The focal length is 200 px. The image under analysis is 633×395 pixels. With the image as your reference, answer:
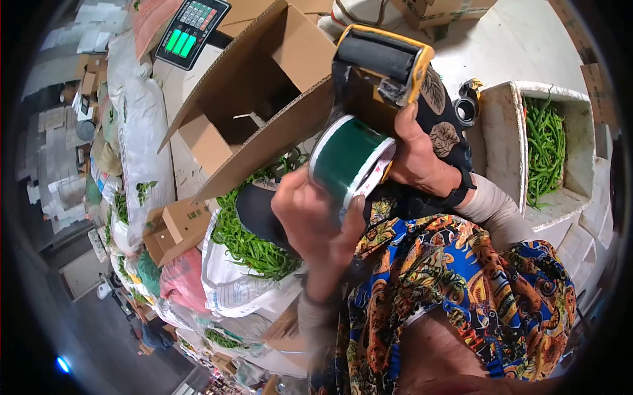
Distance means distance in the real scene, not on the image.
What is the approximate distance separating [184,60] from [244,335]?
4.756ft

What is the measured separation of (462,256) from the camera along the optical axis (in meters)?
0.191

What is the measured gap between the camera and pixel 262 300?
73.2 centimetres

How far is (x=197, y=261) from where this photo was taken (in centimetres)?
94.2

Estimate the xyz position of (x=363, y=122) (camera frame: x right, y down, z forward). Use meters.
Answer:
(0.041, -0.058, 0.174)

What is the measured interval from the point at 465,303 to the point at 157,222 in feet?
3.875

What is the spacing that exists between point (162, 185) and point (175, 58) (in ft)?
2.335

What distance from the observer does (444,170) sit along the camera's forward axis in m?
0.209

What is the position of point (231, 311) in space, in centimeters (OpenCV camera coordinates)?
(-44.4, 64.6, 83.0)

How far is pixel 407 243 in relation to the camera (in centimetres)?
29.2

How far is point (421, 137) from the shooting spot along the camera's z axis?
0.161 meters

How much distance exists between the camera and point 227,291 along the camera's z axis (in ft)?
2.679

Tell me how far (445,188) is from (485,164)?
55.1 centimetres

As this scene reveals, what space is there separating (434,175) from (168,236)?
131.0 centimetres

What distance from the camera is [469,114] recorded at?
0.521 meters

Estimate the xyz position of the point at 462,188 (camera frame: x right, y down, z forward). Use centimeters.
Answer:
(19.4, 0.3, 22.0)

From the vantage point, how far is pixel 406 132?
0.151 metres
